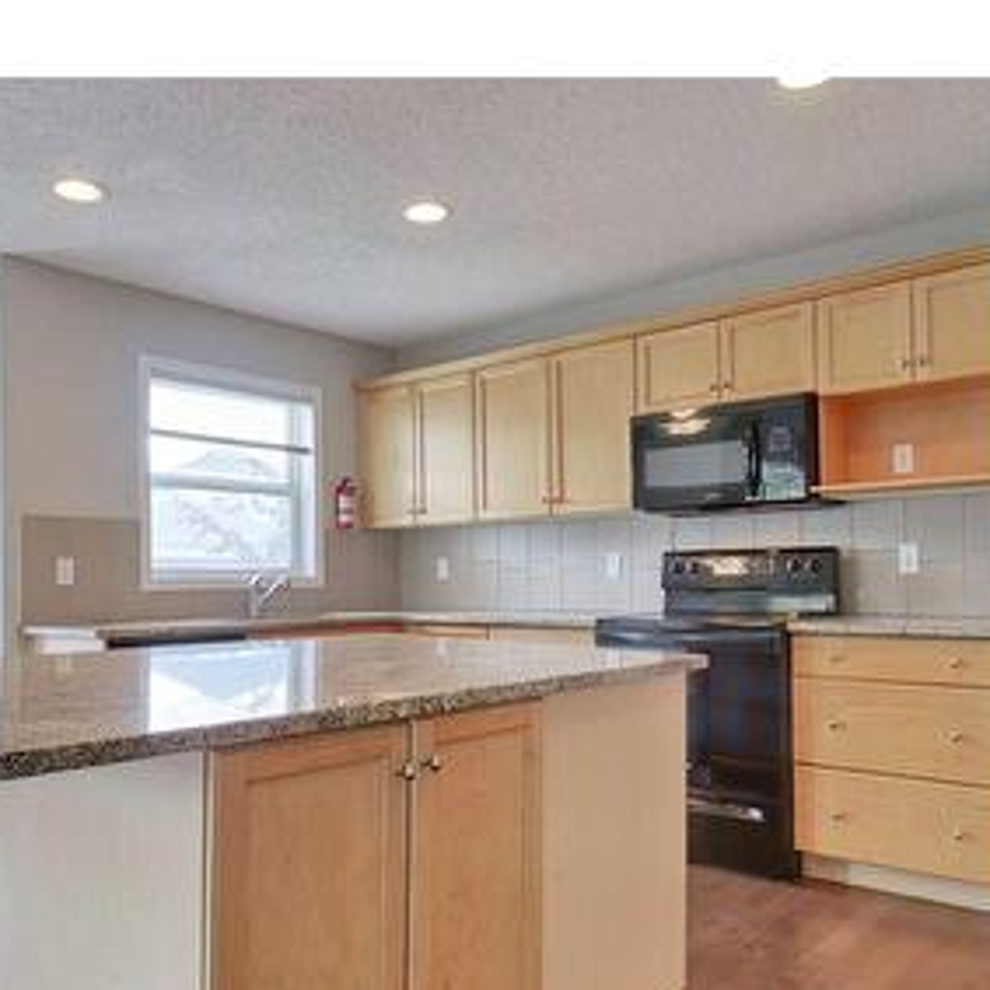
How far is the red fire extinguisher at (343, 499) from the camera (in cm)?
499.6
